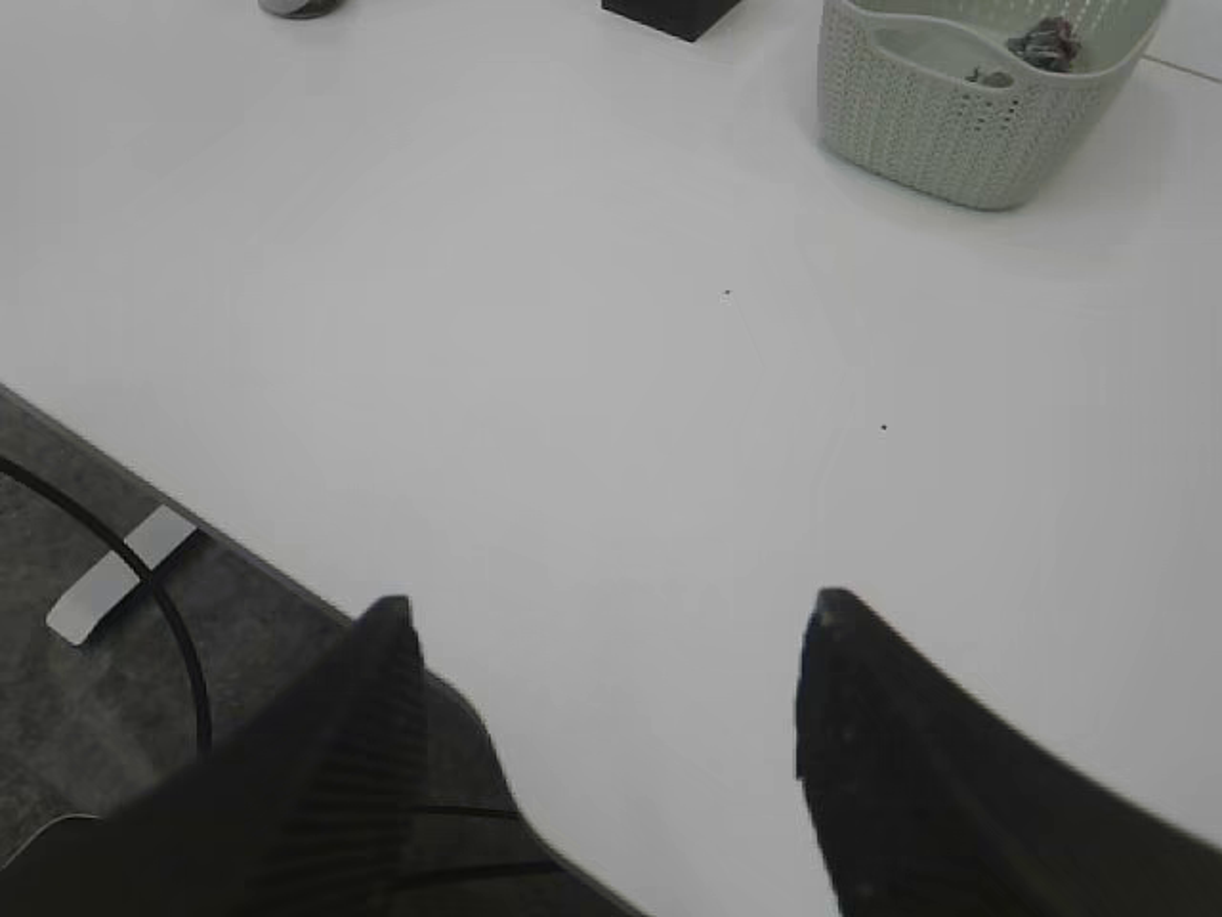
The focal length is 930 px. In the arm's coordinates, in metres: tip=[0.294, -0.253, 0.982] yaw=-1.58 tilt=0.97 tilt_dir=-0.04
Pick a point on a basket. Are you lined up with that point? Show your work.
Basket: pixel (902, 113)
Spot straight below the gripper: (566, 847)
Gap right in the image ≈ 0.165 m
Gap up in the image ≈ 0.335 m
Image right, in the arm's axes = (cos(yaw), sin(yaw)) = (cos(-1.58), sin(-1.58)) = (-0.009, -1.000)
Image up, in the arm's axes = (-sin(yaw), cos(yaw)) = (1.000, -0.009)
Move = gap right · image right + gap up · image up = 0.165 · (-0.009, -1.000) + 0.335 · (1.000, -0.009) = (0.334, -0.168) m
New position = tip + move = (0.294, -0.253) + (0.334, -0.168) = (0.628, -0.421) m
Distance to move = √(0.334² + (-0.168)²) = 0.374 m
Lined up (within 0.02 m)? 0.374 ≥ 0.02, so no
